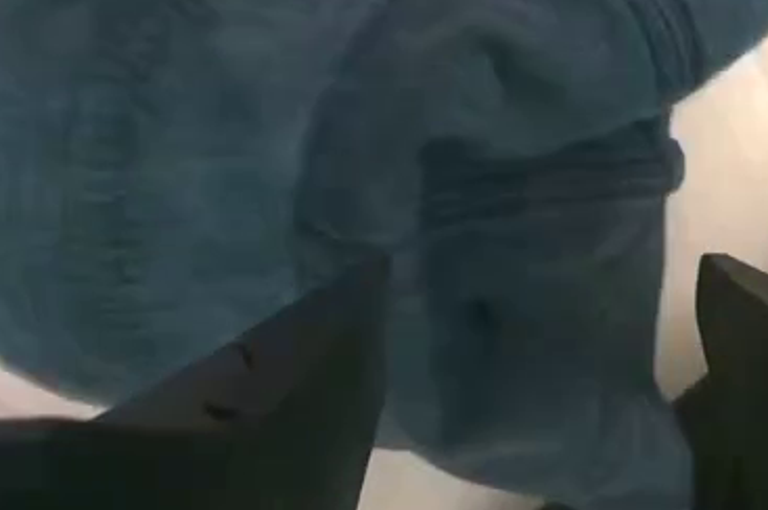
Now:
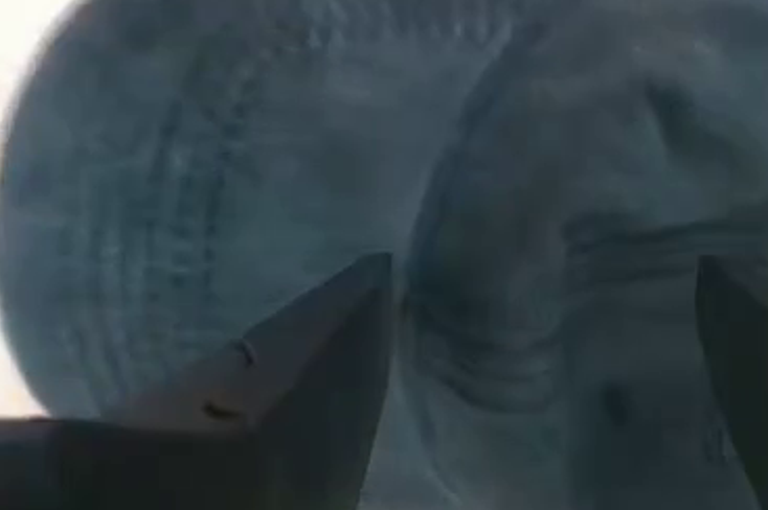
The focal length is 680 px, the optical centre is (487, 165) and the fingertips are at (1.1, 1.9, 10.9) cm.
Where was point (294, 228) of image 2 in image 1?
[198, 160]
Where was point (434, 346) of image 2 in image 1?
[315, 253]
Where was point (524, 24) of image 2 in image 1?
out of view
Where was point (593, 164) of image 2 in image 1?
[443, 101]
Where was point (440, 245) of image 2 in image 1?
[318, 168]
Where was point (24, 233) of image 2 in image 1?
out of view
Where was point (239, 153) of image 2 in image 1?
[148, 96]
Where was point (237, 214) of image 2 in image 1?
[148, 149]
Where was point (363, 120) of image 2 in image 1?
[255, 66]
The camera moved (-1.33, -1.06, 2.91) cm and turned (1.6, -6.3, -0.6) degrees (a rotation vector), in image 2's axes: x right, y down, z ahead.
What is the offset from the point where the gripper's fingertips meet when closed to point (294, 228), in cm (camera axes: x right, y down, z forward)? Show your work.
Same point in image 1: (198, 160)
Lens distortion: small
With the camera's turn undone = (198, 160) rotated by (-1.6, 6.3, 0.6) degrees = (283, 176)
Shift in y = 176 − 228 = -52 px
Pixels from centre = 176 − 165 = 11 px
Depth = (focal length × move down − pixels from centre × move ahead) / shift = (680 × (-1.06) − 11 × 2.91) / (-52) = (-720.8 − 32.01) / (-52) = -752.81 / (-52) = 14.5 cm
Right of the camera = (x − centre x) × depth / focal length = (294 − 487) × 14.5 / 680 = -4.1 cm
Down from the camera = (y − centre y) × depth / focal length = (228 − 165) × 14.5 / 680 = 1.3 cm
Offset = (right, down, depth) − fingertips = (-4.1, 1.3, 14.5) − (1.1, 1.9, 10.9) = (-5.2, -0.6, 3.6) cm
Between the fingers? no
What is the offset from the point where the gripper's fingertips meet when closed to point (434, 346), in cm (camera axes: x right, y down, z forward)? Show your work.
Same point in image 1: (315, 253)
Lens distortion: small
With the camera's turn undone = (315, 253) rotated by (-1.6, 6.3, 0.6) degrees = (391, 269)
Shift in y = 269 − 346 = -77 px
Pixels from centre = 269 − 165 = 104 px
Depth = (focal length × move down − pixels from centre × move ahead) / shift = (680 × (-1.06) − 104 × 2.91) / (-77) = (-720.8 − 302.64) / (-77) = -1023.44 / (-77) = 13.3 cm
Right of the camera = (x − centre x) × depth / focal length = (434 − 487) × 13.3 / 680 = -1.0 cm
Down from the camera = (y − centre y) × depth / focal length = (346 − 165) × 13.3 / 680 = 3.5 cm
Offset = (right, down, depth) − fingertips = (-1.0, 3.5, 13.3) − (1.1, 1.9, 10.9) = (-2.1, 1.6, 2.4) cm
Between the fingers? no
